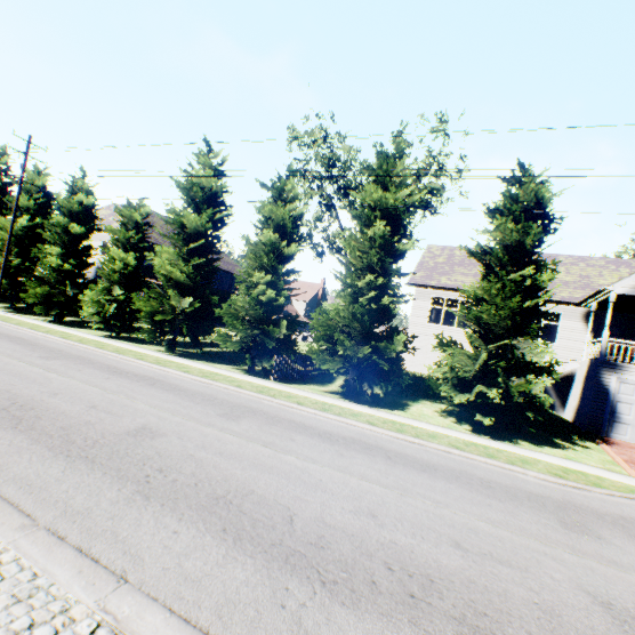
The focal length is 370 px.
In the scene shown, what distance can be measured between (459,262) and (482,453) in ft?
65.2

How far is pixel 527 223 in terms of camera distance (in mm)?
14681

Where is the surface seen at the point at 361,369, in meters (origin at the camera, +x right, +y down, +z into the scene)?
(2.00, 2.37, 16.44)

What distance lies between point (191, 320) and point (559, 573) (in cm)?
1900

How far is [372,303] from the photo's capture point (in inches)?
652

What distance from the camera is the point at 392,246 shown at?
16.1 m

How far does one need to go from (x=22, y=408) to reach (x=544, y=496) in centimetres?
1136

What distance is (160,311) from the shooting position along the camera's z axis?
65.8ft

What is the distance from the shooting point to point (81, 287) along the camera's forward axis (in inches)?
993

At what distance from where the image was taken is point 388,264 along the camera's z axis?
56.0 feet

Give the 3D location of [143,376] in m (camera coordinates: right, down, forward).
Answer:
(-6.21, 2.12, 13.09)

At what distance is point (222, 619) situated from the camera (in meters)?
3.09

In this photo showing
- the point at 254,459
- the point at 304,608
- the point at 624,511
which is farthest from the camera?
the point at 624,511

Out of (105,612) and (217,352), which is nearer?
(105,612)

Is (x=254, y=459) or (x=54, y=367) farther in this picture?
(x=54, y=367)

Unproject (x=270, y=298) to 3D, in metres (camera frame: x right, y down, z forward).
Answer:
(-2.31, -0.90, 18.04)

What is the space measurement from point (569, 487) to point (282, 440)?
24.5 ft

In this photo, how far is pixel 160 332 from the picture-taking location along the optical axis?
2061 cm

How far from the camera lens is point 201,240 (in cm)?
2145

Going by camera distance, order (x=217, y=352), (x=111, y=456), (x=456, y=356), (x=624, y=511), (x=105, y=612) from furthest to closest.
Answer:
(x=217, y=352) > (x=456, y=356) > (x=624, y=511) > (x=111, y=456) > (x=105, y=612)

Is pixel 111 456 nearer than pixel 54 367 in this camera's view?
Yes

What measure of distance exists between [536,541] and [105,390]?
10.5 meters

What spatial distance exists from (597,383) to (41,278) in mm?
33886
